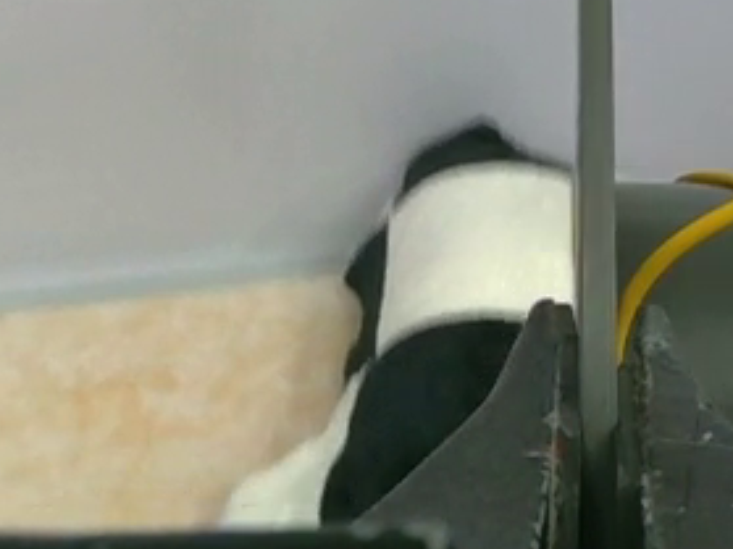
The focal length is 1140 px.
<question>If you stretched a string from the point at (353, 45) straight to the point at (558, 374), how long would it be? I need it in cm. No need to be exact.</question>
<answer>77cm</answer>
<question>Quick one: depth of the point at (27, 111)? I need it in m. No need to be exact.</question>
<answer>0.82m</answer>
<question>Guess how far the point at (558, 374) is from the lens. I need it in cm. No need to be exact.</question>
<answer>11cm</answer>
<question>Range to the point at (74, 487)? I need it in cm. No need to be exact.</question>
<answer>81cm</answer>
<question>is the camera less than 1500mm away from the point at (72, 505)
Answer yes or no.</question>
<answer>yes</answer>
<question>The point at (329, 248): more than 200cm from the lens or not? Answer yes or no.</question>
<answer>no</answer>
